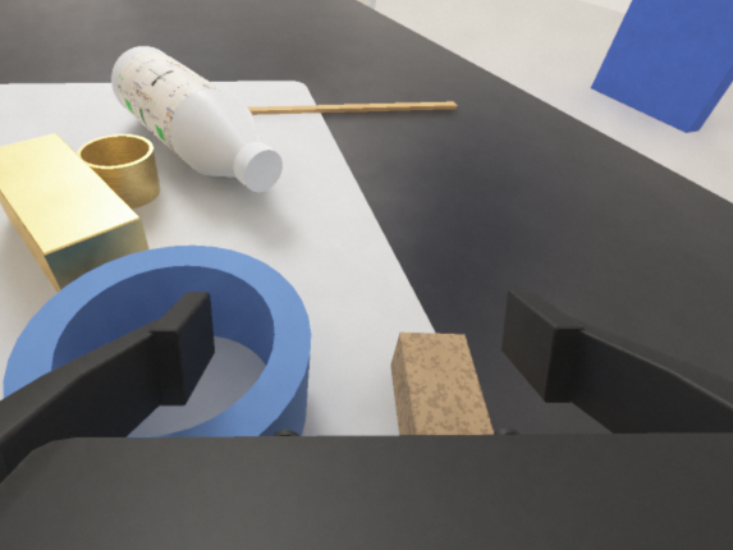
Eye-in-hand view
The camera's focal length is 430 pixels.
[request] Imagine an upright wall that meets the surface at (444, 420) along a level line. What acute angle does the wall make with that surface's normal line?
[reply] Approx. 0 degrees.
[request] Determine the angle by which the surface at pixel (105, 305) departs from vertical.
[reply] Approx. 0 degrees.
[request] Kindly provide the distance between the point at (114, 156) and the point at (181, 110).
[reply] Approx. 6.0 cm.
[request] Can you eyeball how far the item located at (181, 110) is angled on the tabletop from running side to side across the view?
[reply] Approx. 46 degrees.
